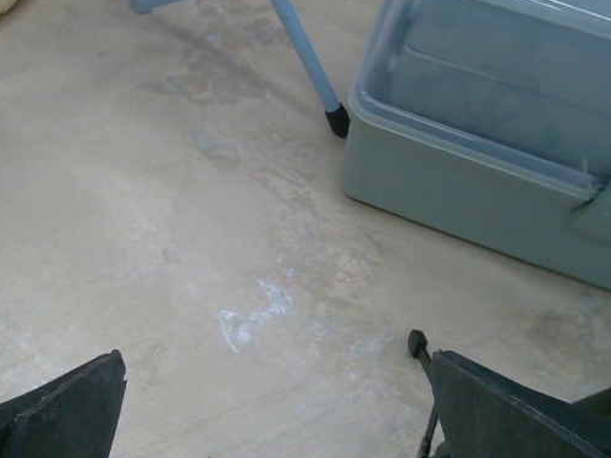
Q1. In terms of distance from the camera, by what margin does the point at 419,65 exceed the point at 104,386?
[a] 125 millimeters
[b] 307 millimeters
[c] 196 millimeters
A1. c

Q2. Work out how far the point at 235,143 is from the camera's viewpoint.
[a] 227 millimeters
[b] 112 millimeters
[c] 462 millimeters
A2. c

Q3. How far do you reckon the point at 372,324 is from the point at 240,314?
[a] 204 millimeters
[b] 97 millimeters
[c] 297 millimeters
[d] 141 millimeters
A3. b

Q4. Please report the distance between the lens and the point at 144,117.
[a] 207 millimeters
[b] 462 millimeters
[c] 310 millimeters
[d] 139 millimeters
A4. b

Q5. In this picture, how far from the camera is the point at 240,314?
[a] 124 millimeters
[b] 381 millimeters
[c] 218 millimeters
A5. b

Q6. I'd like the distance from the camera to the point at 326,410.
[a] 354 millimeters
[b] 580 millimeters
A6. a

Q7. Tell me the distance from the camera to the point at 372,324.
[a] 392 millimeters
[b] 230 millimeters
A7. a

